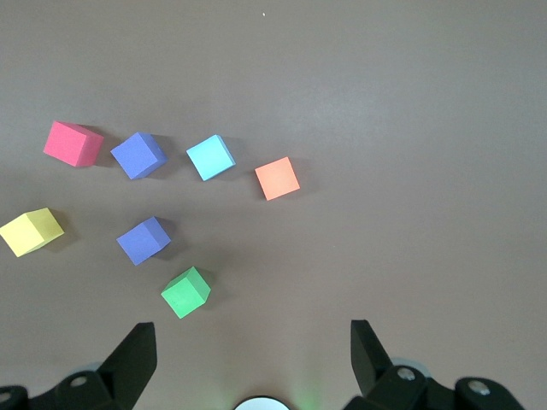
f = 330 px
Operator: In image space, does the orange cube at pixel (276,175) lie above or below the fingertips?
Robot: Above
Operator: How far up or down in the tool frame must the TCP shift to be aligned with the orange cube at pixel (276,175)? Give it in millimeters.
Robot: up by 65
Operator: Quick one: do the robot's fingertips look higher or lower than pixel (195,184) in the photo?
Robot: Lower
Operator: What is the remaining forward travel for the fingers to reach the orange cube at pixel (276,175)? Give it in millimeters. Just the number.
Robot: 426
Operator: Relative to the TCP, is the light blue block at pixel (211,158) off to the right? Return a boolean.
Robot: False
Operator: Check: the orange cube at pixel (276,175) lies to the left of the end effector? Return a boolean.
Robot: False
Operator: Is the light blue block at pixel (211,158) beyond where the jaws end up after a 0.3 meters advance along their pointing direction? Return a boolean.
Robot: True
